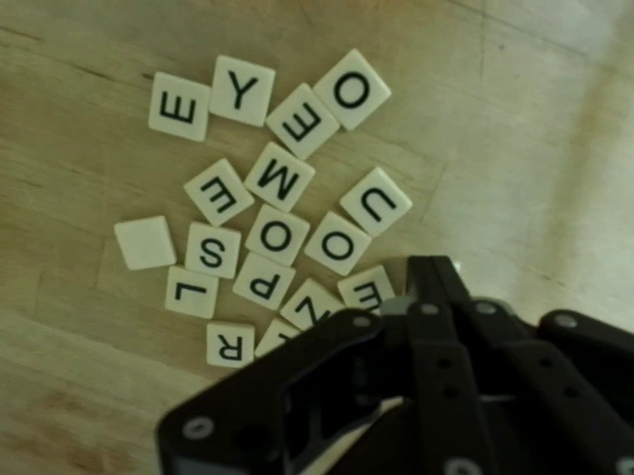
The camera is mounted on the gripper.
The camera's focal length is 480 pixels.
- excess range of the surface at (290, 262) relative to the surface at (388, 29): 26 mm
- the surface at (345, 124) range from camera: 159 mm
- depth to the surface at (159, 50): 161 mm
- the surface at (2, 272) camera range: 194 mm
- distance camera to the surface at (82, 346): 203 mm
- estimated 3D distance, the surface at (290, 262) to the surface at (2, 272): 114 mm
